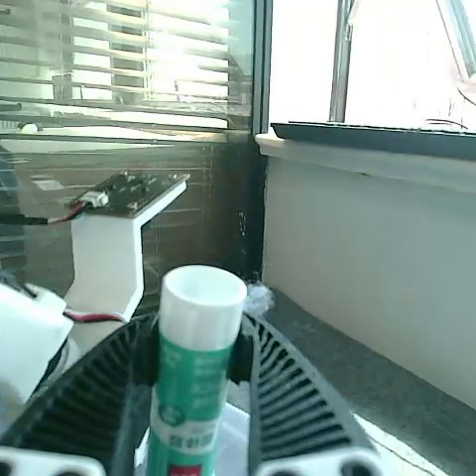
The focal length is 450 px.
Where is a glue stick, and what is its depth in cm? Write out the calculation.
Location: (190, 391)
Opposite edges: (158, 369), (228, 375)
Size in pixels = sqrt((228 - 158)^2 + (375 - 369)^2) = 70 px
Physical size: about 1.7 cm
Depth = focal length * physical size / size in pixels = 450 * 1.7 / 70 = 10.9 cm
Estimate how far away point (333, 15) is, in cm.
78.5
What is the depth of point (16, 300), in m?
0.123
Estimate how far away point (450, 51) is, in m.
0.926
